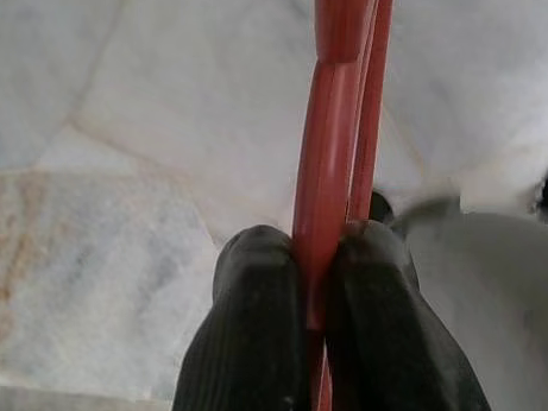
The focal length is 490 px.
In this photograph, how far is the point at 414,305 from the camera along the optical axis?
6.8cm

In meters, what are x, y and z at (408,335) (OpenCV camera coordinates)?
(0.017, 0.017, 0.063)

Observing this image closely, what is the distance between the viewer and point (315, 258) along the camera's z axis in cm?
8.1

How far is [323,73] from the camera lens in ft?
0.26

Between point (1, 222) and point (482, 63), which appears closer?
point (482, 63)

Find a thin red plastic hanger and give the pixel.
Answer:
[339,108]

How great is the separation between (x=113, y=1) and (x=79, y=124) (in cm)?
16.8

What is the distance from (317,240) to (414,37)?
59.4 cm

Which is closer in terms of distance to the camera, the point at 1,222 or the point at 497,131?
the point at 497,131

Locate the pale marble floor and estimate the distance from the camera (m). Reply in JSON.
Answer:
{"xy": [32, 73], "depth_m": 0.661}

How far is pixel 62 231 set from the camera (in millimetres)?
678

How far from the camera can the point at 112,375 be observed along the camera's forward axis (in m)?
0.69

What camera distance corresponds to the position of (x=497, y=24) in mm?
600

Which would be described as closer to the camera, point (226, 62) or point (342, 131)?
point (342, 131)

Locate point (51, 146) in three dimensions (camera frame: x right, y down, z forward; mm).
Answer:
(-306, -81, 668)

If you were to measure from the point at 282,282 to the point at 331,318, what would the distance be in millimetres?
12

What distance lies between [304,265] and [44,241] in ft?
2.25

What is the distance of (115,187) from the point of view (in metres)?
0.66

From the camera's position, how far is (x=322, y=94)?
80mm
